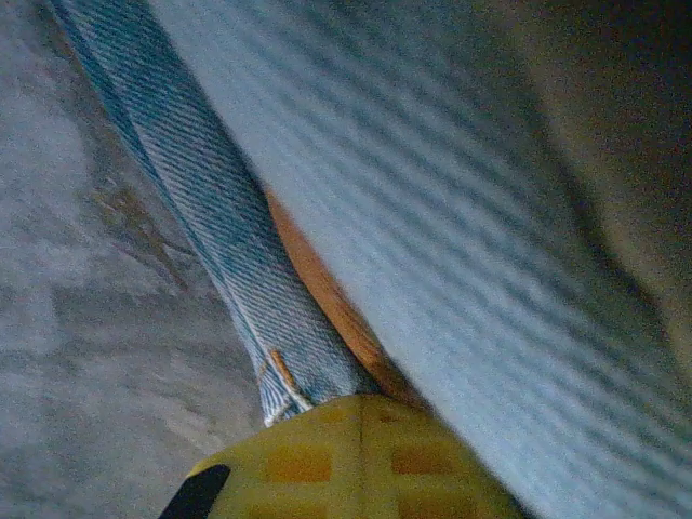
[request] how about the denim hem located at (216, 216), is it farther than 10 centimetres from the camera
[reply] no
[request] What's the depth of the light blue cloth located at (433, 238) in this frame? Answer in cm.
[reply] approximately 4.2 centimetres
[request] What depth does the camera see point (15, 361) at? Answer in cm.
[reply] approximately 7.5 centimetres
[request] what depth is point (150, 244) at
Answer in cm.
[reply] approximately 8.7 centimetres
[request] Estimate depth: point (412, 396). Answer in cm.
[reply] approximately 7.9 centimetres
